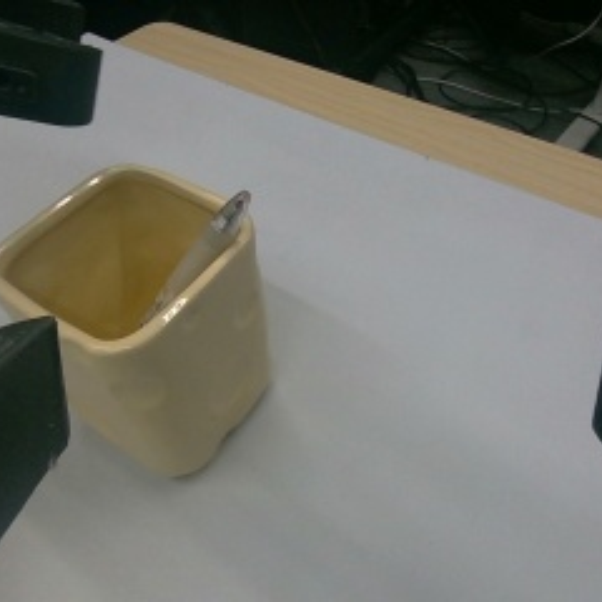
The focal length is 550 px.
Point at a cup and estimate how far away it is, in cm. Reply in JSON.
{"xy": [161, 364], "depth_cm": 18.4}
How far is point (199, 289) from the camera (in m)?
0.18
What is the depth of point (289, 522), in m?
0.24
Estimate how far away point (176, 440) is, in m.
0.22
